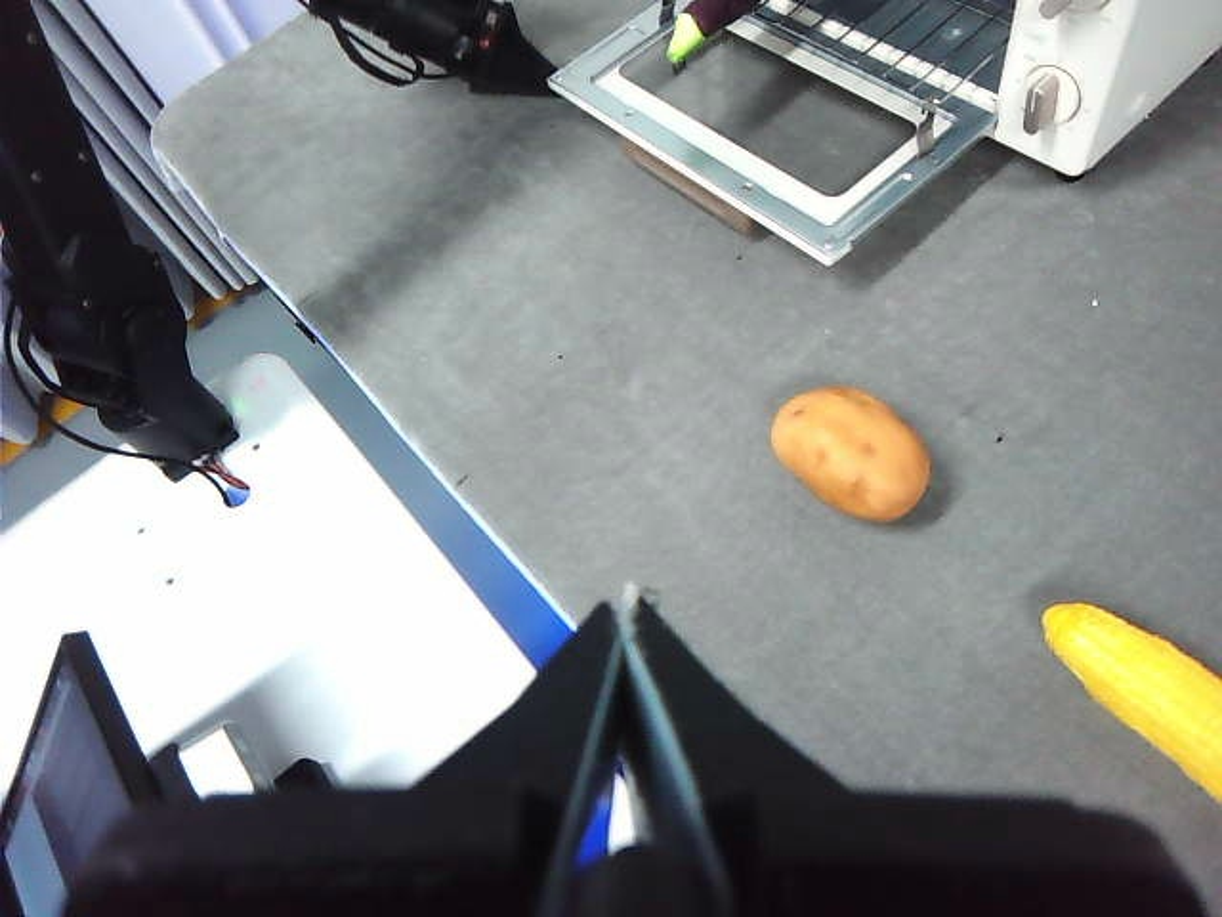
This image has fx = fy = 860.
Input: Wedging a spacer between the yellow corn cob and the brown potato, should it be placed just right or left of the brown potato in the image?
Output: Right
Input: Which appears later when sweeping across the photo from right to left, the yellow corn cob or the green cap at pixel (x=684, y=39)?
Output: The green cap
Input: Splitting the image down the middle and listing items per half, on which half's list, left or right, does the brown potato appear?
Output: Right
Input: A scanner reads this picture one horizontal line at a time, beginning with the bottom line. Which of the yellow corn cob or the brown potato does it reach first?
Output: The yellow corn cob
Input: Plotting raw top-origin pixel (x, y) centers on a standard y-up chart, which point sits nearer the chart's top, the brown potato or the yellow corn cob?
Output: The yellow corn cob
